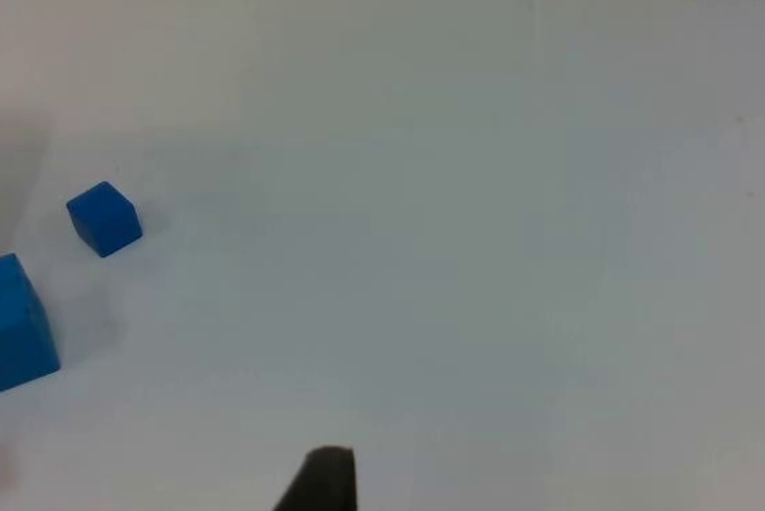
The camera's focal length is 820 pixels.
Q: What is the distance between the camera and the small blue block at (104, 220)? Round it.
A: Looks like 20 in.
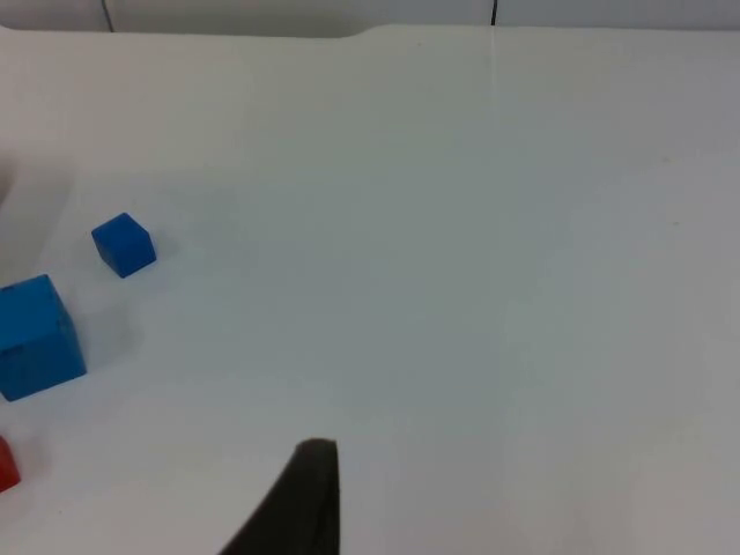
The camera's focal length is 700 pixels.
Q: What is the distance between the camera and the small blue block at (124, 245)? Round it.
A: Looks like 20 in.
